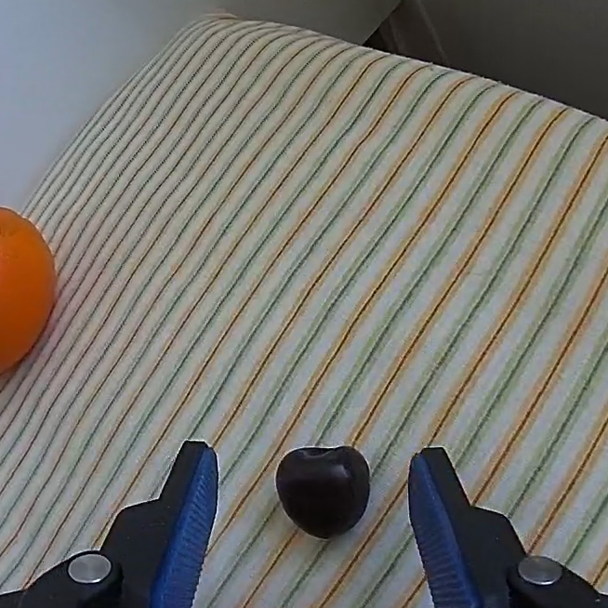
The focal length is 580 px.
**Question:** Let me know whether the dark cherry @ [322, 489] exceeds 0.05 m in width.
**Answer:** no

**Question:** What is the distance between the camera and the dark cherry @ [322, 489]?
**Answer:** I'd estimate 132 mm.

